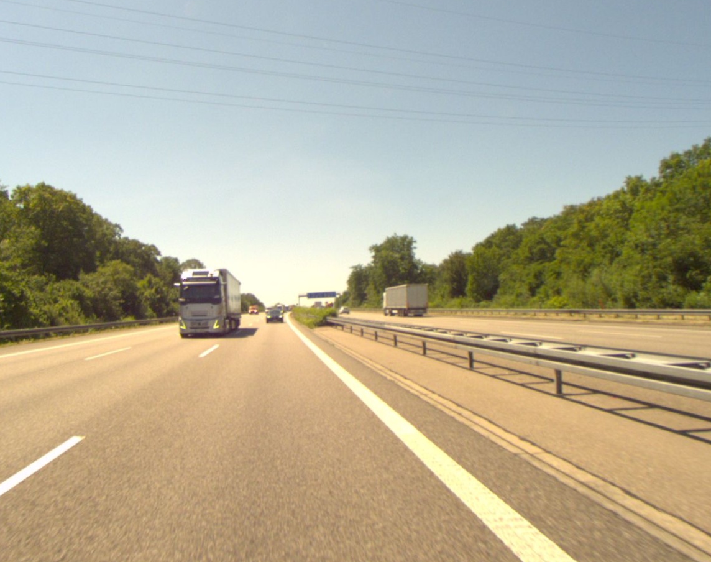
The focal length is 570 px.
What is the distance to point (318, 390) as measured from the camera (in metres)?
10.9

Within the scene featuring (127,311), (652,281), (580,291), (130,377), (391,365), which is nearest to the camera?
(130,377)

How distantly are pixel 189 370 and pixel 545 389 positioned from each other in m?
8.78

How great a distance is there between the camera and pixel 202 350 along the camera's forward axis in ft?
71.0

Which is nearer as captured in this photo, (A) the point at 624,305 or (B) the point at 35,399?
(B) the point at 35,399

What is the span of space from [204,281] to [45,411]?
72.7ft

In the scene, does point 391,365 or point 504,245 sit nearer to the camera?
point 391,365

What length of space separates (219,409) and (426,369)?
21.7 feet

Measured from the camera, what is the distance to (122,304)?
6348cm

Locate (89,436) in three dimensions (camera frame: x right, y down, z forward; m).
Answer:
(-3.60, 2.08, 6.97)

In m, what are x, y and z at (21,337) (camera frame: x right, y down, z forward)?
(-20.39, 3.38, 31.23)

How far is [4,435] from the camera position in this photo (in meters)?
7.09

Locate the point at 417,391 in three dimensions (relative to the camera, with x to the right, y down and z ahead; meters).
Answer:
(1.05, 2.16, 11.07)

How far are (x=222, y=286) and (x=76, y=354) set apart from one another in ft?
36.8

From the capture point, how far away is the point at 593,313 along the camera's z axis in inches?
1842

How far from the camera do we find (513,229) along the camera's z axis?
3209 inches

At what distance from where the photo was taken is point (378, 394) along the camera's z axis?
10550mm

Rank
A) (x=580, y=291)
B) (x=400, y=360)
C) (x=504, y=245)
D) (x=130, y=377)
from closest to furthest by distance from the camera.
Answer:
(x=130, y=377), (x=400, y=360), (x=580, y=291), (x=504, y=245)

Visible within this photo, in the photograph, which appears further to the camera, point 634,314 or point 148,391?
point 634,314

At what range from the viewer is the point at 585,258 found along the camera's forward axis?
5122 cm

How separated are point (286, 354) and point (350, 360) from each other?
350 cm

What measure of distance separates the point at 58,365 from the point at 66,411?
8216mm

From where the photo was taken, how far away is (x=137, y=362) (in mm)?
16783
